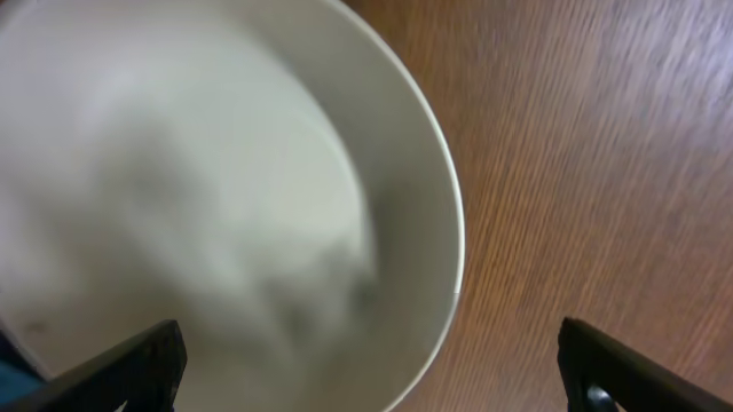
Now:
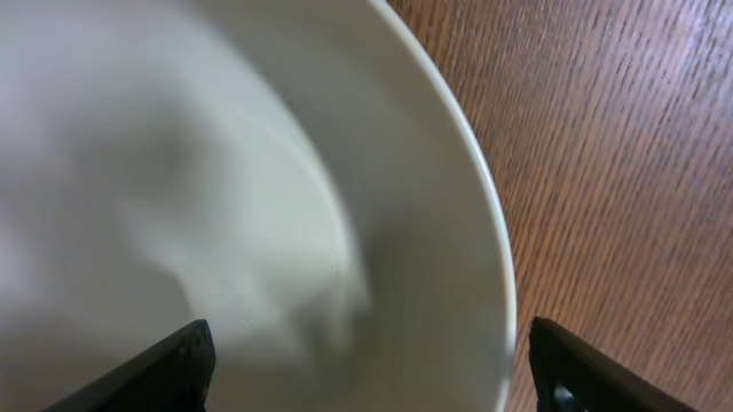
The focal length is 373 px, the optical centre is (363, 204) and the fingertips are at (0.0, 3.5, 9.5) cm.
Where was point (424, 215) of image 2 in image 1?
[415, 179]
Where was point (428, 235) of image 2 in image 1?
[418, 193]
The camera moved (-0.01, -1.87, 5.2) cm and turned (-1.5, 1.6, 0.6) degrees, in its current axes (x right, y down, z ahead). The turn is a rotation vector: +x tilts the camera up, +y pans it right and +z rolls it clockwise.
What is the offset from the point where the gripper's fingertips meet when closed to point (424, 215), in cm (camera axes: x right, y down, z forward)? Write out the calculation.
Match in image 1: (415, 179)
Lens distortion: small
Corrected for the turn = (415, 179) rotated by (1.5, -1.6, -0.6) degrees = (404, 169)
Disparity in y = 169 - 215 = -46 px
Pixels from centre = 169 - 204 = -35 px
Depth = (focal length * move down - pixels from centre * move ahead) / disparity = (373 * (-1.87) - (-35) * 5.2) / (-46) = (-697.51 - (-182)) / (-46) = -515.51 / (-46) = 11.2 cm
Right of the camera = (x - centre x) * depth / focal length = (424 - 363) * 11.2 / 373 = 1.8 cm
Down from the camera = (y - centre y) * depth / focal length = (215 - 204) * 11.2 / 373 = 0.3 cm
Offset = (right, down, depth) - fingertips = (1.8, 0.3, 11.2) - (0.0, 3.5, 9.5) = (1.8, -3.2, 1.7) cm
Would closing now pinch that exact spot? no
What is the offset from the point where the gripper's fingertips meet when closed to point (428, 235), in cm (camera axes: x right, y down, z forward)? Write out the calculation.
Match in image 1: (418, 193)
Lens distortion: small
Corrected for the turn = (418, 193) rotated by (1.5, -1.6, -0.6) degrees = (407, 183)
Disparity in y = 183 - 235 = -52 px
Pixels from centre = 183 - 204 = -21 px
Depth = (focal length * move down - pixels from centre * move ahead) / disparity = (373 * (-1.87) - (-21) * 5.2) / (-52) = (-697.51 - (-109.2)) / (-52) = -588.31 / (-52) = 11.3 cm
Right of the camera = (x - centre x) * depth / focal length = (428 - 363) * 11.3 / 373 = 2.0 cm
Down from the camera = (y - centre y) * depth / focal length = (235 - 204) * 11.3 / 373 = 0.9 cm
Offset = (right, down, depth) - fingertips = (2.0, 0.9, 11.3) - (0.0, 3.5, 9.5) = (2.0, -2.6, 1.8) cm
Would closing now pinch that exact spot? no
